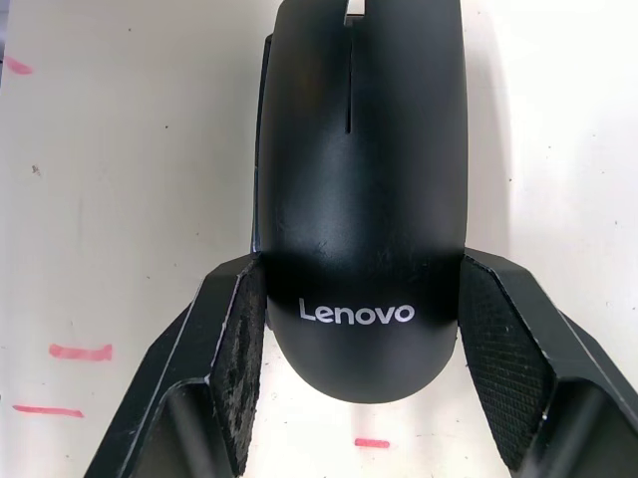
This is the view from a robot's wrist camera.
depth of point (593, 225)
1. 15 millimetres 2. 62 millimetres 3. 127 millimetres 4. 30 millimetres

3. 127 millimetres

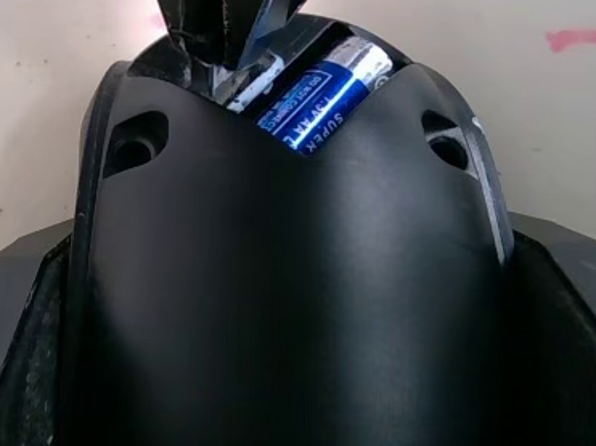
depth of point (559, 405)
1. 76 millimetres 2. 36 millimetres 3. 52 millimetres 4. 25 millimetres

1. 76 millimetres

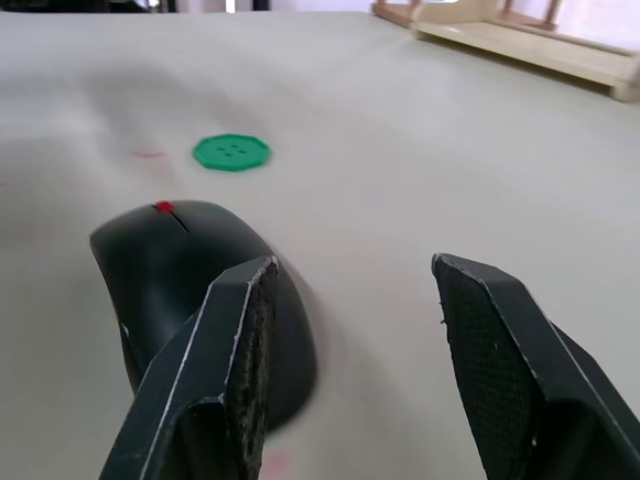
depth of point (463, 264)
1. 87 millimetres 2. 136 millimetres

1. 87 millimetres

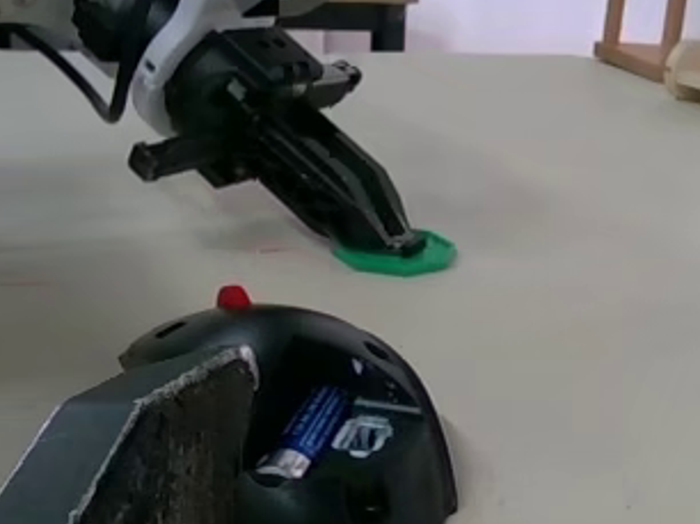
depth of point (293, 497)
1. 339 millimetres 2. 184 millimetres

2. 184 millimetres

